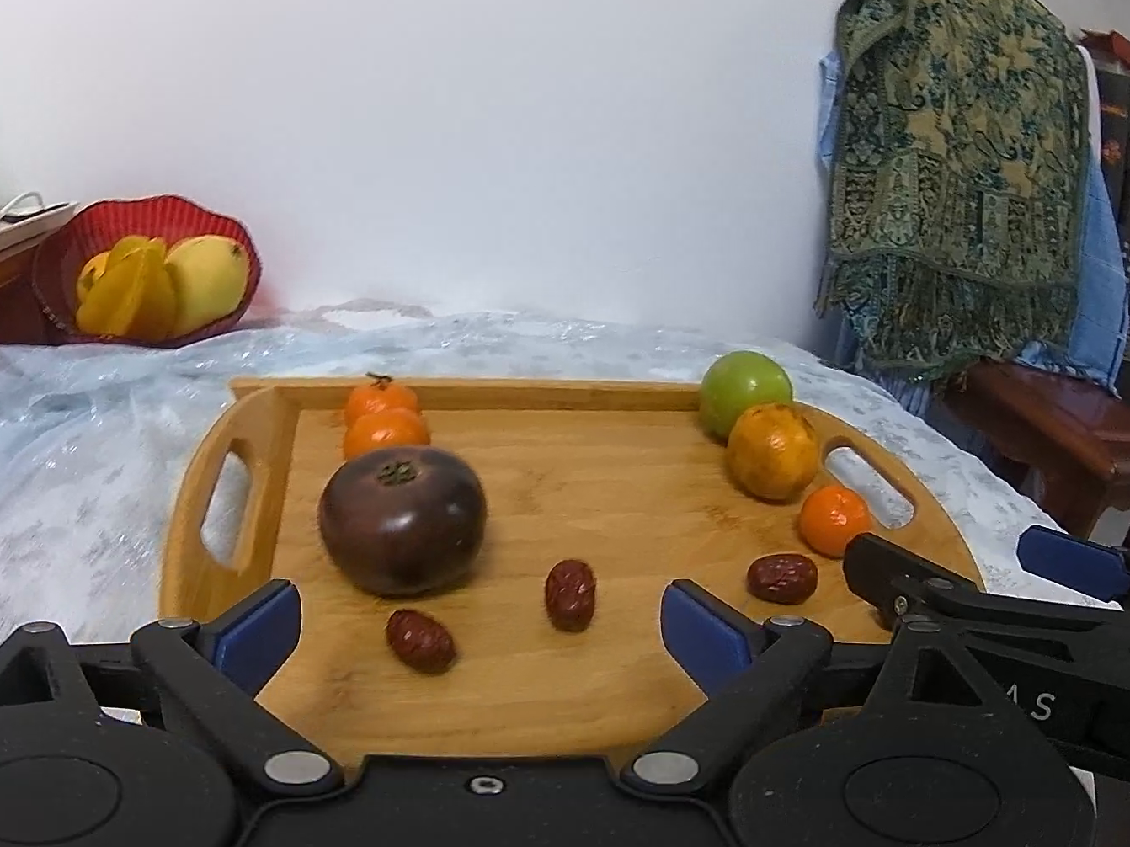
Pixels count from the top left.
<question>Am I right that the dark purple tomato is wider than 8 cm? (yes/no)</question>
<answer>No</answer>
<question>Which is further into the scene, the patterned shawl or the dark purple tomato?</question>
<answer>patterned shawl</answer>
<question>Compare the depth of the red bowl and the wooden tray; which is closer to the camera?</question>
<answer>wooden tray</answer>
